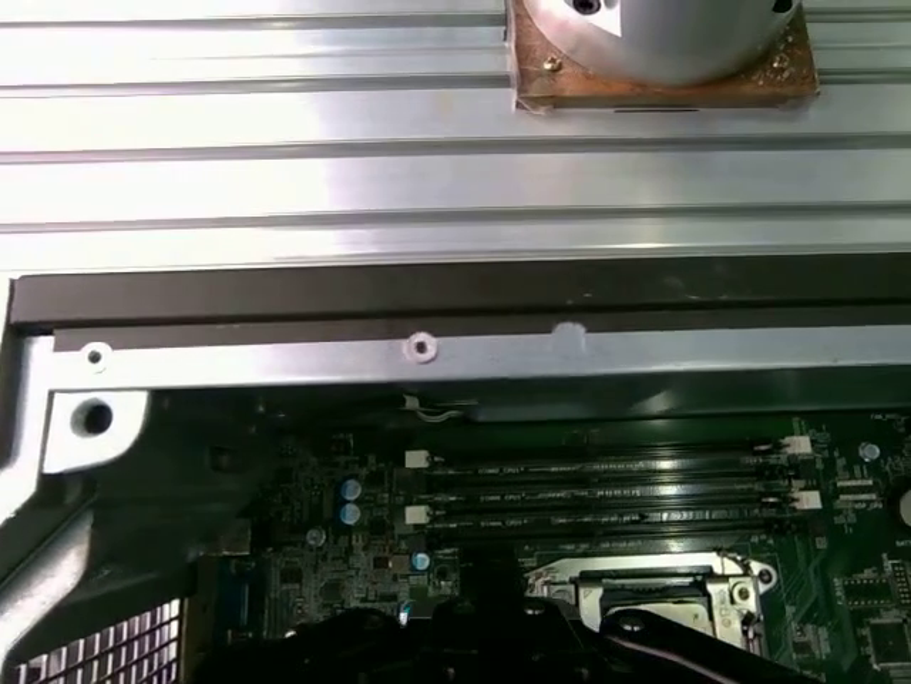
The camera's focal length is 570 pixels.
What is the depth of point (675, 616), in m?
0.21
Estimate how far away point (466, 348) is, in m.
0.09
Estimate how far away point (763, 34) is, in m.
0.27
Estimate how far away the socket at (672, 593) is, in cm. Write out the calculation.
Physical size ≈ 8.9 cm
Opposite edges: (527, 573), (761, 606)
Size in pixels = √((761 - 527)² + (606 - 573)²) = 236 px
Depth = focal length × physical size / size in pixels = 570 × 8.9 / 236 = 21.5 cm
